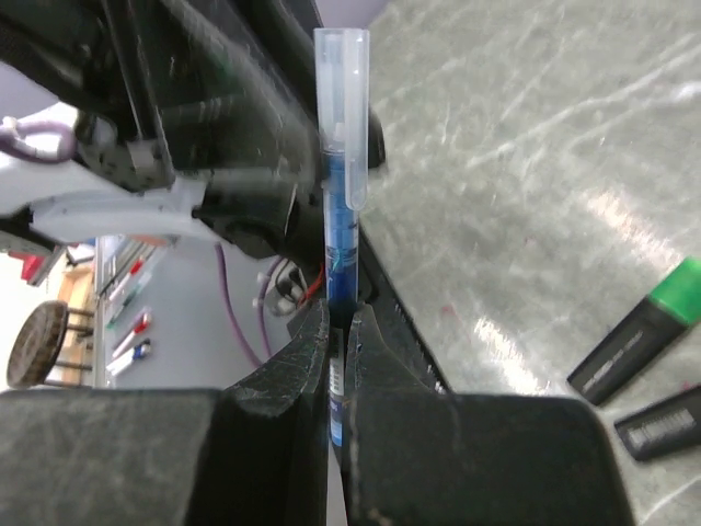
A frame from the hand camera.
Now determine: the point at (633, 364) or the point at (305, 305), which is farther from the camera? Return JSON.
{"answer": "point at (305, 305)"}
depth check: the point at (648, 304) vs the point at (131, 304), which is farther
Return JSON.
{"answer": "point at (131, 304)"}
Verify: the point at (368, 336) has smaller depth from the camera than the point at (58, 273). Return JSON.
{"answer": true}
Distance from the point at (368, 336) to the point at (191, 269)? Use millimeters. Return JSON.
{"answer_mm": 608}
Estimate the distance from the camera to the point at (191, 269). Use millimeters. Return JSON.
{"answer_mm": 659}
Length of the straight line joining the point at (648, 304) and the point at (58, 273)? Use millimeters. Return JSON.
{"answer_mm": 2745}
